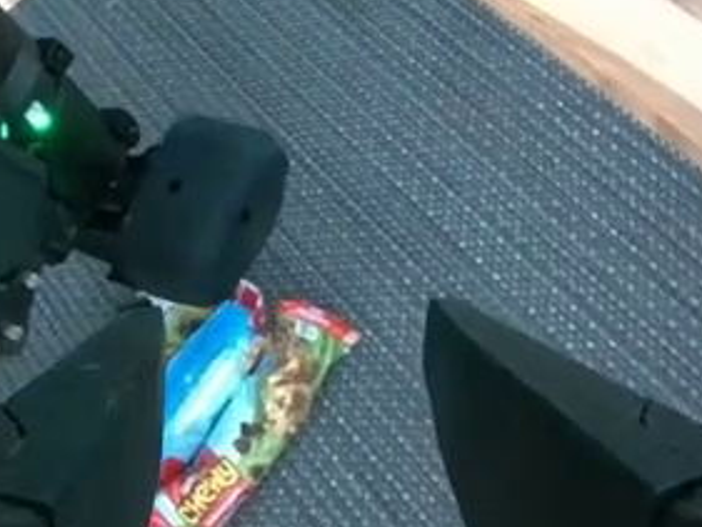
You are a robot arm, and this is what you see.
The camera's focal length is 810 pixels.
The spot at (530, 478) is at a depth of 3.3 inches.
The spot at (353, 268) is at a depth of 15.4 inches.
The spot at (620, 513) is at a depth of 2.7 inches.
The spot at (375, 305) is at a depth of 15.1 inches.
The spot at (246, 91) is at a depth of 16.8 inches.
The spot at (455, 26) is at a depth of 16.0 inches.
